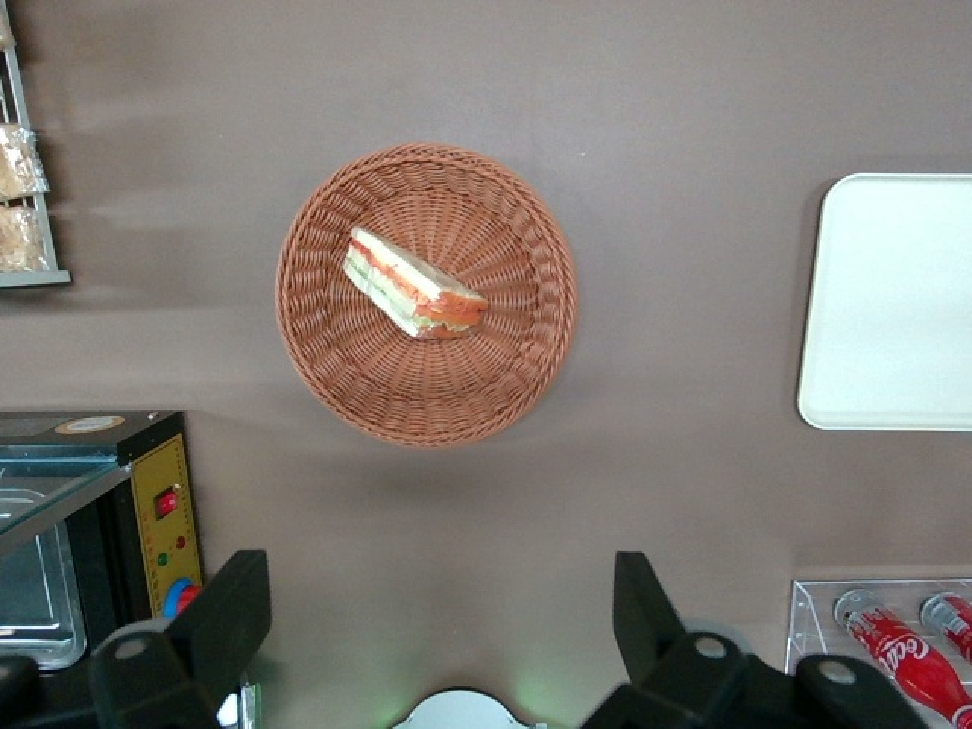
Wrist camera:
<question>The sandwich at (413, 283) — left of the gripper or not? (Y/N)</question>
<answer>Y</answer>
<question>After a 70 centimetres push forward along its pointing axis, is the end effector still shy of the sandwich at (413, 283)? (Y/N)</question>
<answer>N</answer>
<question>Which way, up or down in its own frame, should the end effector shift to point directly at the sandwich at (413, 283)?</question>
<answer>up</answer>
